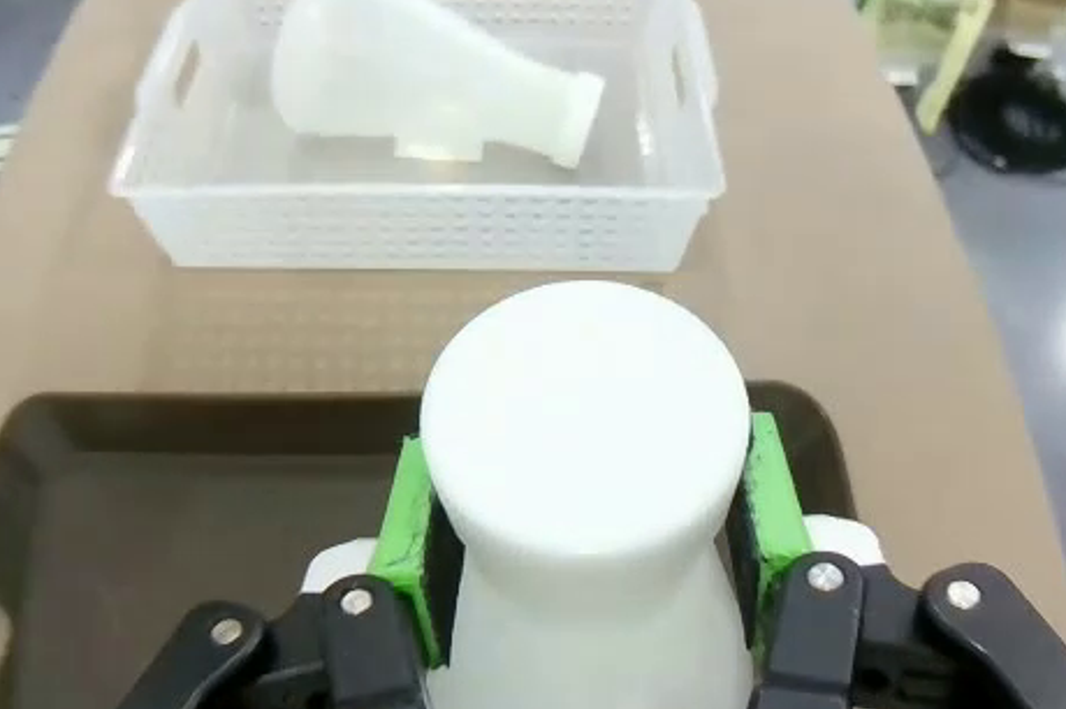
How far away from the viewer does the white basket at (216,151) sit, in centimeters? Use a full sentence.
From the lens, the white basket at (216,151) is about 45.4 centimeters away.
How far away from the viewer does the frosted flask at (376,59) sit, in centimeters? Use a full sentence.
From the lens, the frosted flask at (376,59) is about 40.9 centimeters away.
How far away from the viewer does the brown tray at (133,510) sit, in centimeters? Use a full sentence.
From the lens, the brown tray at (133,510) is about 33.4 centimeters away.
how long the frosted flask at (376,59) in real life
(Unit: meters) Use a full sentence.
The estimate for the length of the frosted flask at (376,59) is 0.169 meters.
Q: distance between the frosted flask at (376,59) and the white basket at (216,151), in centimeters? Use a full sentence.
The distance separating the frosted flask at (376,59) and the white basket at (216,151) is roughly 12.3 centimeters.
